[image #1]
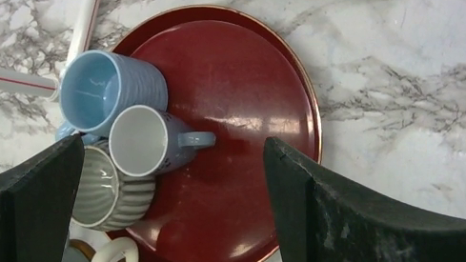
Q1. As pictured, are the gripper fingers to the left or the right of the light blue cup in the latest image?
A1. right

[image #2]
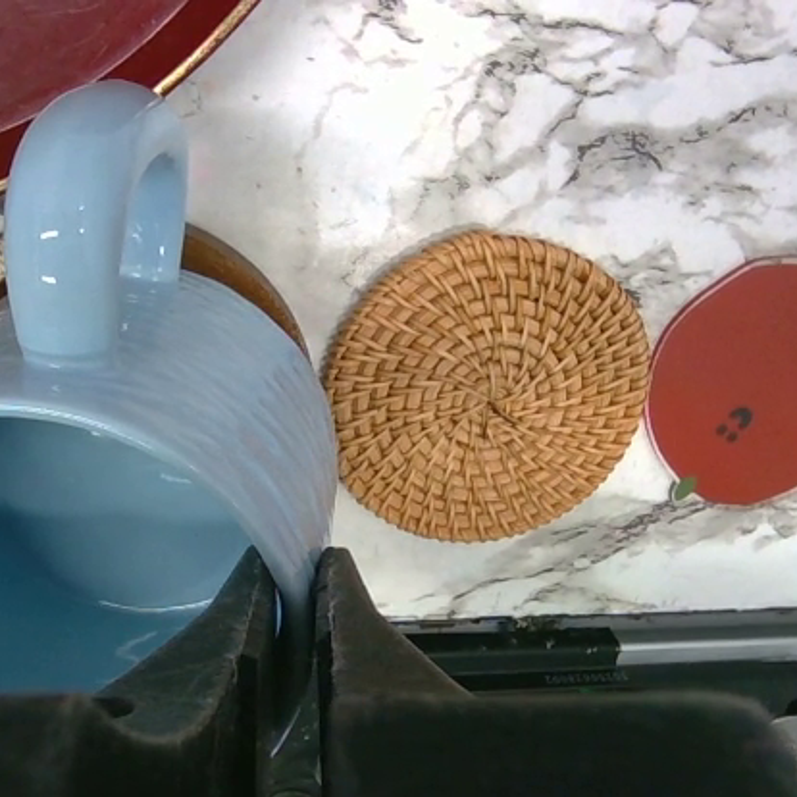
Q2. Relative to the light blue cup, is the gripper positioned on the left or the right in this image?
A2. right

